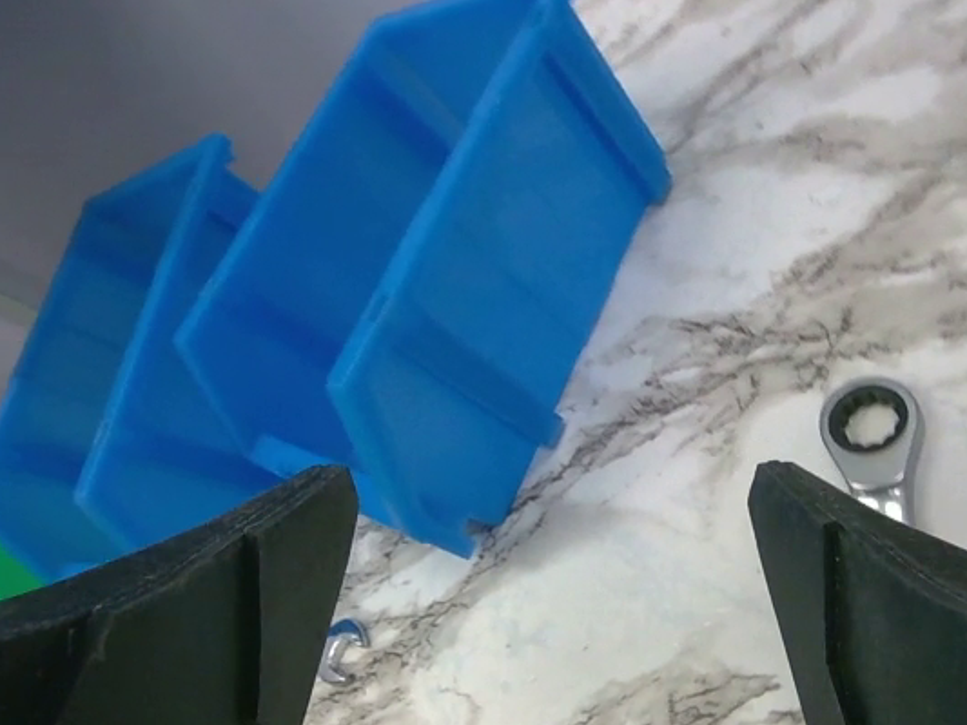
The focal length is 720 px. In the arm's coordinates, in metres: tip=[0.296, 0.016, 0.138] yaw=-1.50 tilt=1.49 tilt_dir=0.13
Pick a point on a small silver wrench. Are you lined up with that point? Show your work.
Small silver wrench: at (875, 470)
Going straight down, the gripper lands at: (768, 624)
Error right in the image: about 0.047 m
Error up in the image: about 0.040 m
Image right, in the arm's axes = (cos(yaw), sin(yaw)) = (cos(-1.50), sin(-1.50)) = (0.071, -0.997)
Image up, in the arm's axes = (-sin(yaw), cos(yaw)) = (0.997, 0.071)
Move = error right * image right + error up * image up = 0.047 * (0.071, -0.997) + 0.040 * (0.997, 0.071) = (0.043, -0.044) m
Target = tip + move = (0.296, 0.016) + (0.043, -0.044) = (0.339, -0.028) m
Length of the move = sqrt(0.043^2 + (-0.044)^2) = 0.062 m
Lined up (within 0.02 m)? 0.062 >= 0.02, so no
